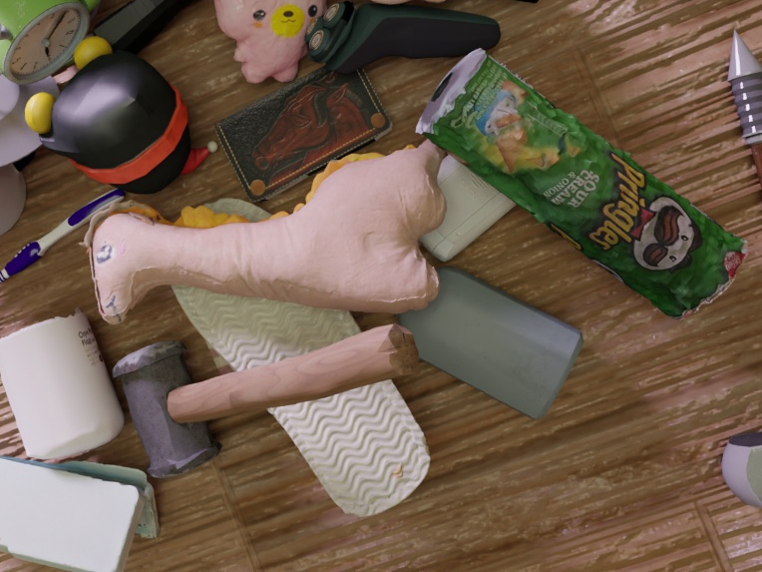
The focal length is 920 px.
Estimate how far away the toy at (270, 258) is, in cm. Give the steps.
Opposite edges: (94, 295), (444, 216)
Actual size across the line of sight ≈ 26.0 cm
Apparent size = sqrt((444 - 94)^2 + (295 - 216)^2) = 359 px
Distance from the camera = focal length * actual size / apparent size = 920 * 26.0 / 359 = 66.6 cm
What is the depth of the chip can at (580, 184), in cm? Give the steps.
Opposite edges: (441, 81), (726, 290)
Actual size across the line of sight ≈ 23.8 cm
Apparent size = sqrt((726 - 441)^2 + (290 - 81)^2) = 353 px
Distance from the camera = focal length * actual size / apparent size = 920 * 23.8 / 353 = 62.0 cm
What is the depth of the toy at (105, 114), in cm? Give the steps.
Opposite edges: (80, 67), (157, 192)
Actual size across the line of sight ≈ 11.1 cm
Apparent size = sqrt((157 - 80)^2 + (192 - 67)^2) = 147 px
Distance from the camera = focal length * actual size / apparent size = 920 * 11.1 / 147 = 69.5 cm
